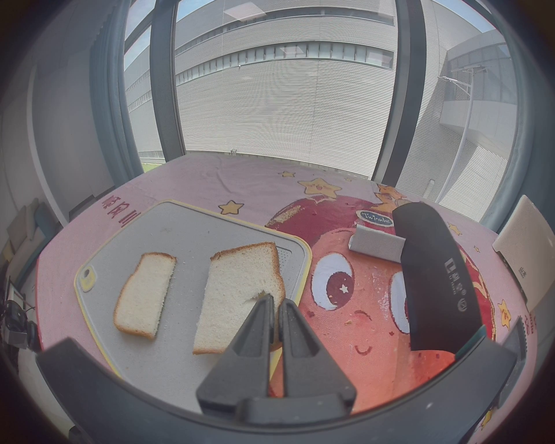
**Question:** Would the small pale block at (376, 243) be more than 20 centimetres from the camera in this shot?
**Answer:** No.

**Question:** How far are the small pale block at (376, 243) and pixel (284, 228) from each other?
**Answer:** 10.7 centimetres.

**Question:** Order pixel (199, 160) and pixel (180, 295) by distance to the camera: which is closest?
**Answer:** Pixel (180, 295).

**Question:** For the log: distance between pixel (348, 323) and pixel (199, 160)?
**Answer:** 49.8 centimetres.

